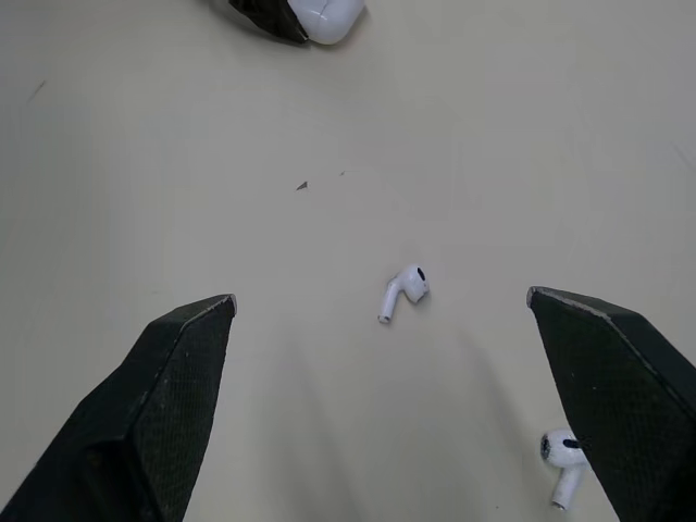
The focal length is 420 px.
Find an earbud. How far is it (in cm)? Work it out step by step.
Location: (411, 282)
Opposite edges: (379, 313), (423, 274)
Apparent span = sqrt((423 - 379)^2 + (313 - 274)^2) = 59 px
True span: about 2.7 cm
Distance = focal length * true span / apparent span = 420 * 2.7 / 59 = 19.2 cm
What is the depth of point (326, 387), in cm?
16.8
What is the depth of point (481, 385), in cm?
17.4
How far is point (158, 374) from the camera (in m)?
0.064
